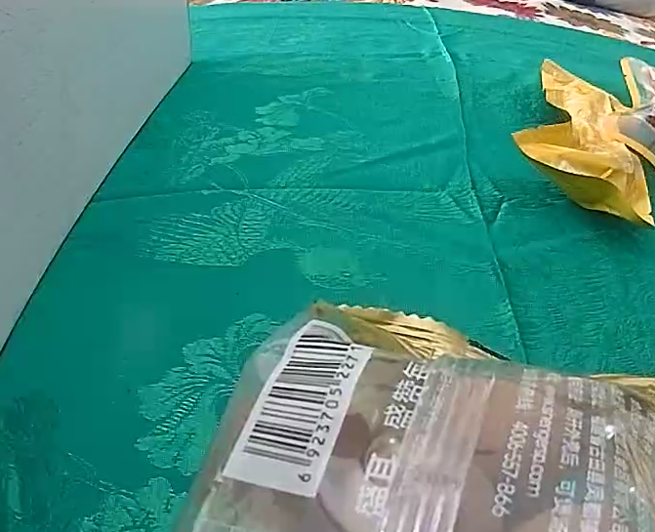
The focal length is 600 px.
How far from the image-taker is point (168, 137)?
0.274 meters

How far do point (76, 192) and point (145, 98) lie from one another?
0.301ft

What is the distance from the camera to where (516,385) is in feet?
0.272

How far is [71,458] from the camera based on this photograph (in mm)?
131

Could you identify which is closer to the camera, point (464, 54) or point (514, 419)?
point (514, 419)

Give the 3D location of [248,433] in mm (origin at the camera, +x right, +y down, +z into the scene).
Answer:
(-11, 24, 82)

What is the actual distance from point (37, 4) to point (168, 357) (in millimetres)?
129

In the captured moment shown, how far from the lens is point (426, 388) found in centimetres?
8.3

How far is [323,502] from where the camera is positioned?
0.071m

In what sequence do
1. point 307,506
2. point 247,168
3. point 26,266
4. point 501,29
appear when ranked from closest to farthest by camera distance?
1. point 307,506
2. point 26,266
3. point 247,168
4. point 501,29

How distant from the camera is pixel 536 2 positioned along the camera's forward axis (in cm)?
100.4

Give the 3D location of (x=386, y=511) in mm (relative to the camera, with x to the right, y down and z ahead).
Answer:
(7, 30, 69)

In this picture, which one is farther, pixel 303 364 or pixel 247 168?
pixel 247 168

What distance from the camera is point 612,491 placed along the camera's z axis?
0.069 m

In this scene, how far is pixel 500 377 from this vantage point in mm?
84

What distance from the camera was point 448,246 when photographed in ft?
0.657

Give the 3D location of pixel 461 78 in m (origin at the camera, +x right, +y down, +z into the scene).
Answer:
(0.079, -0.117, 0.348)

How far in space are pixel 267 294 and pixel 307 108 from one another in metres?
0.148

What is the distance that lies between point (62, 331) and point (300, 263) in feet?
0.250

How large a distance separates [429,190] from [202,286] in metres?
0.098

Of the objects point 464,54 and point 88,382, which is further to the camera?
point 464,54

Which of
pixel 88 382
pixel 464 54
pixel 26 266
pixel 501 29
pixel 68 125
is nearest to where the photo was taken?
pixel 88 382

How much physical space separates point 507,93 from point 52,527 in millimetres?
317
